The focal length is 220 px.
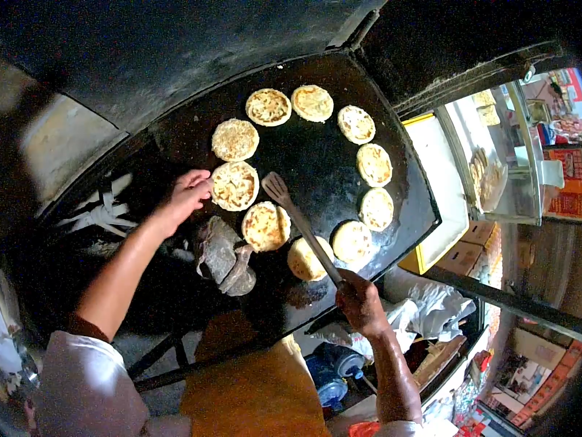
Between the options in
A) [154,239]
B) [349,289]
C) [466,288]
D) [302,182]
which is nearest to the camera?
[154,239]

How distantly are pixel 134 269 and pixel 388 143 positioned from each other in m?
0.638

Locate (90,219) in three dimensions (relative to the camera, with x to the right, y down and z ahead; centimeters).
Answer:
(-70.2, -0.1, 55.1)

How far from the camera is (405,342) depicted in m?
1.081

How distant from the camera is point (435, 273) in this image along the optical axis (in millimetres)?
1151

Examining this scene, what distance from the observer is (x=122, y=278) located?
0.245 meters

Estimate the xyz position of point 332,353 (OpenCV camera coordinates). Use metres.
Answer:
(0.272, 0.816, 1.174)

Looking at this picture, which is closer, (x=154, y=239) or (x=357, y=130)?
(x=154, y=239)

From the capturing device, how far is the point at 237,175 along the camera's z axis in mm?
454

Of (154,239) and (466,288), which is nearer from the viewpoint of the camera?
(154,239)

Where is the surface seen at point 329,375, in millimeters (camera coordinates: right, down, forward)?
(271, 994, 1158)

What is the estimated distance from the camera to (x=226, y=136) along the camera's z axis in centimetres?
44.9

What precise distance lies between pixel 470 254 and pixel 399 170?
118.3cm

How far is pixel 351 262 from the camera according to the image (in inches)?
20.21

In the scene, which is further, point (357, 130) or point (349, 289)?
point (357, 130)

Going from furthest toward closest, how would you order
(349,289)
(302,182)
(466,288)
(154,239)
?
(466,288), (302,182), (349,289), (154,239)

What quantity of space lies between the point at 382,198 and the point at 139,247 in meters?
0.527

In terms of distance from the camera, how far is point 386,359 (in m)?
0.307

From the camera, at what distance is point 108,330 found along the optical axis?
21.3 cm

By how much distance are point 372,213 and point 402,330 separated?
0.918 metres

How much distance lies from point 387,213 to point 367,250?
0.347 feet

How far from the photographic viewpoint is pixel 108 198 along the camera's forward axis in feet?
1.735

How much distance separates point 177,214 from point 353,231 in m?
0.376
